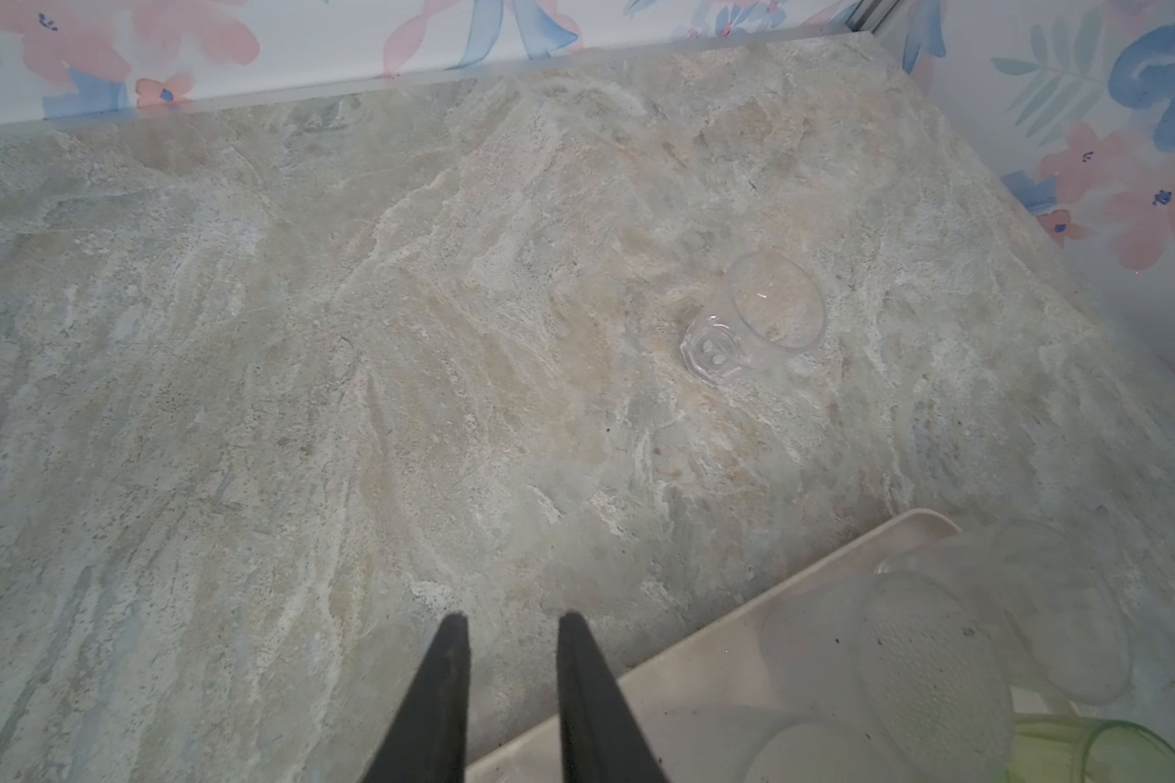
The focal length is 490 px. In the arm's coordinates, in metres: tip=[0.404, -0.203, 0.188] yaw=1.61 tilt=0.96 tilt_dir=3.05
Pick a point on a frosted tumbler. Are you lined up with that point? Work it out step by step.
Frosted tumbler: at (760, 323)
Spot straight below the gripper: (451, 634)
Offset right in the image ≈ 0.224 m
Offset up in the image ≈ 0.192 m
Image right, in the arm's axes = (cos(yaw), sin(yaw)) = (cos(1.61), sin(1.61)) = (-0.039, 0.999)
Image up, in the arm's axes = (-sin(yaw), cos(yaw)) = (-0.999, -0.039)
Move = offset right × image right + offset up × image up = 0.224 × (-0.039, 0.999) + 0.192 × (-0.999, -0.039) = (-0.201, 0.216) m
Goal = tip + move = (0.404, -0.203) + (-0.201, 0.216) = (0.203, 0.013) m
Length of the move = √((-0.201)² + 0.216²) = 0.295 m
Lined up (within 0.02 m)? 0.295 ≥ 0.02, so no
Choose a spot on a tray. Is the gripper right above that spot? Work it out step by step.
Tray: at (712, 669)
Spot straight below the gripper: (451, 634)
Offset right in the image ≈ 0.140 m
Offset up in the image ≈ -0.018 m
Image right, in the arm's axes = (cos(yaw), sin(yaw)) = (cos(1.61), sin(1.61)) = (-0.039, 0.999)
Image up, in the arm's axes = (-sin(yaw), cos(yaw)) = (-0.999, -0.039)
Move = offset right × image right + offset up × image up = 0.140 × (-0.039, 0.999) + (-0.018) × (-0.999, -0.039) = (0.013, 0.141) m
Goal = tip + move = (0.404, -0.203) + (0.013, 0.141) = (0.417, -0.062) m
Length of the move = √(0.013² + 0.141²) = 0.142 m
Lined up (within 0.02 m)? 0.142 ≥ 0.02, so no
